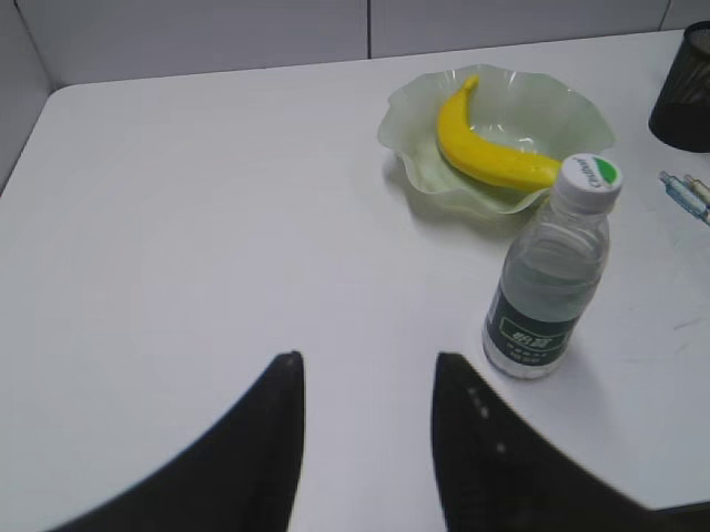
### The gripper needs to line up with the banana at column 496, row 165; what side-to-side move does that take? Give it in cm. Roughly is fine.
Right 12 cm

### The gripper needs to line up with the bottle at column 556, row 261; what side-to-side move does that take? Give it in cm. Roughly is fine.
Right 11 cm

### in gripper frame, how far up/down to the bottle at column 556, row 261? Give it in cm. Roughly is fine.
Down 4 cm

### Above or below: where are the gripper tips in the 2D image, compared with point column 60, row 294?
Below

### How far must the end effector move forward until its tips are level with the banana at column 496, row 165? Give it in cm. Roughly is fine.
Roughly 38 cm

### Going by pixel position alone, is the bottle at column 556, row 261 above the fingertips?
Yes

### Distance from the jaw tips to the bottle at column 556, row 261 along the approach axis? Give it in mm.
Roughly 179 mm

